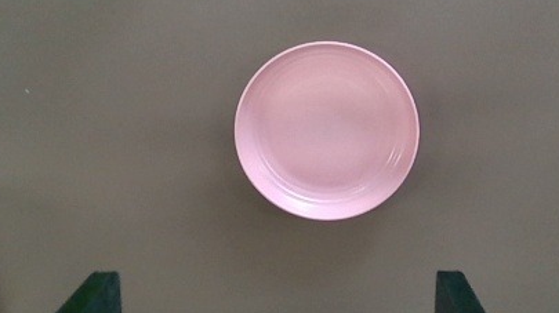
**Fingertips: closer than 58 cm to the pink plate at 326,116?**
yes

